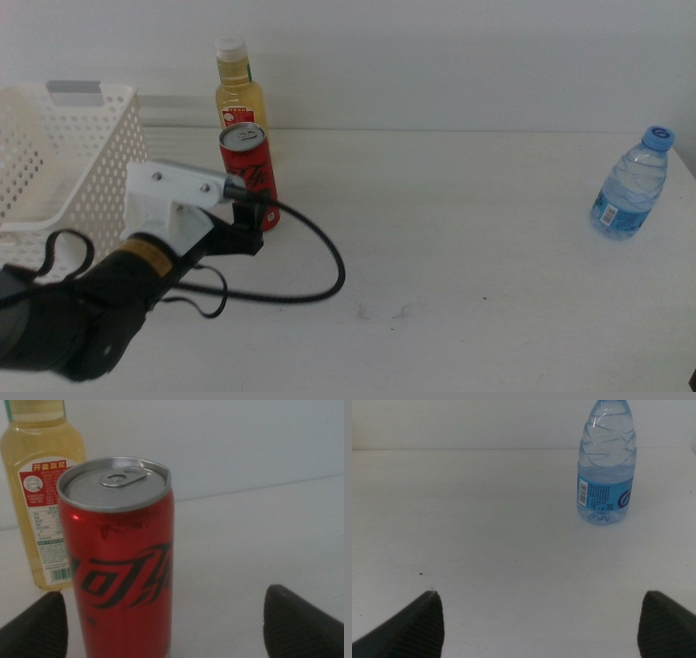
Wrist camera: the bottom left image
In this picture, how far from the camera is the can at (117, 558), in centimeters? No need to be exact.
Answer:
Roughly 15 centimeters from the viewpoint.
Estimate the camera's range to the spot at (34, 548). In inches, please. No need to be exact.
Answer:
Roughly 10 inches.
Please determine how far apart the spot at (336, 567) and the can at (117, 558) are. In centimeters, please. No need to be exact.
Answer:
Roughly 28 centimeters in a straight line.
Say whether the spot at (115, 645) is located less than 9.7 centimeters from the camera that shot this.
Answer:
No.
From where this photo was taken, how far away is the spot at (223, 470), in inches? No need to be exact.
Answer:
Maybe 17 inches.
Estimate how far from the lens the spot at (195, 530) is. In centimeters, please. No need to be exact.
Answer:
40 centimeters from the camera.
